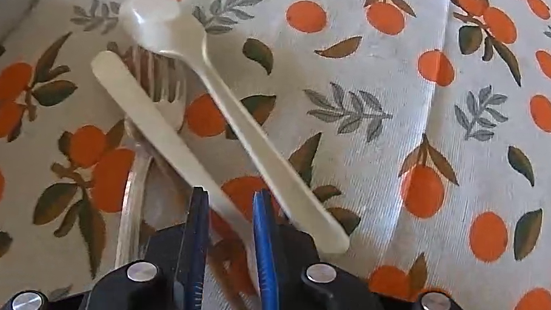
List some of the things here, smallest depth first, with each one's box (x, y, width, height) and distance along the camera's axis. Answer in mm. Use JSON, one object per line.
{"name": "white plastic knife", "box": [91, 51, 165, 232], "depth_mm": 160}
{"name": "clear plastic fork", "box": [115, 47, 72, 221], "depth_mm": 168}

